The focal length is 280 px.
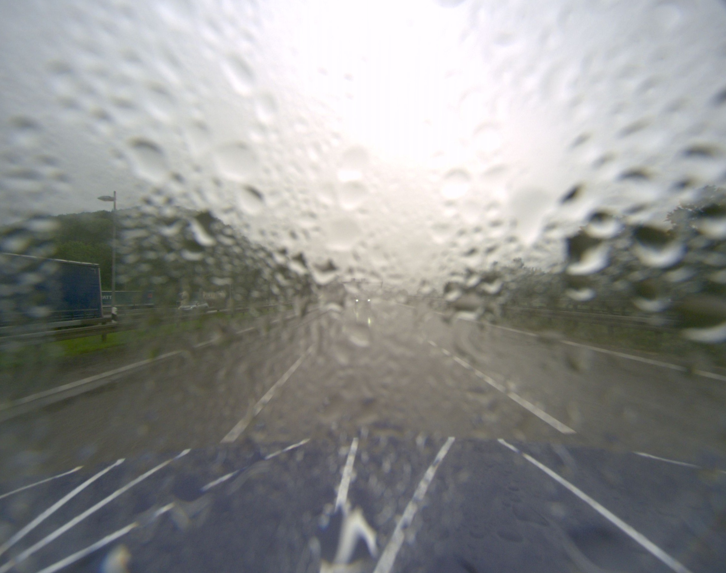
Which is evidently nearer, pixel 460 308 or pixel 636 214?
pixel 460 308

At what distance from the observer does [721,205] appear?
81.9 ft

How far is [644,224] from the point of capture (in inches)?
1353

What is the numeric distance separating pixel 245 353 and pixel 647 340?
11503 mm

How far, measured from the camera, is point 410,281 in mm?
2847

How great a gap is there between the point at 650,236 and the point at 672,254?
4937 millimetres

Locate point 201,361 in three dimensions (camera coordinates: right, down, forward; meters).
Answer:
(-4.35, 2.00, 7.37)

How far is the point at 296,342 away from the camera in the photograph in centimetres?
992

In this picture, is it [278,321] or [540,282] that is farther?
[540,282]

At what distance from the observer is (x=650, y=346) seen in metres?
7.46

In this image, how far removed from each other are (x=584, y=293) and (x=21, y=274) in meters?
83.5

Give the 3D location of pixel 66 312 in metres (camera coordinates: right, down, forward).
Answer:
(-15.26, 1.35, 14.07)

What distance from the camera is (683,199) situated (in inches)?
1071

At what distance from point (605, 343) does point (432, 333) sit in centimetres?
510

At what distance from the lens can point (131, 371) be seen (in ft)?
21.2

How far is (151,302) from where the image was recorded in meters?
55.5

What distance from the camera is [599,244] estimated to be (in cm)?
3543

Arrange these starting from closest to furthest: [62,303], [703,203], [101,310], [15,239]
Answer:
[62,303] < [101,310] < [703,203] < [15,239]

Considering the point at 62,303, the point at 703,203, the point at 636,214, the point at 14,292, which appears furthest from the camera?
the point at 636,214

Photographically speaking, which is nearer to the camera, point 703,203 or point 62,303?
point 62,303

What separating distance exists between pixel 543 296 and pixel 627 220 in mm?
43492

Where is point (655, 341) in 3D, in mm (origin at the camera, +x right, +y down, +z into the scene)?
(7855, 1509, 7729)

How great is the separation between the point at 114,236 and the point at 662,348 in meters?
22.1
